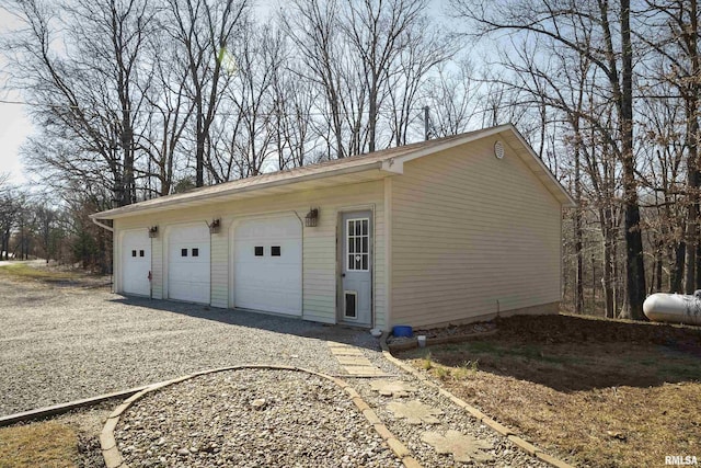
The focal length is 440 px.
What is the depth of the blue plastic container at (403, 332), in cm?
668.8
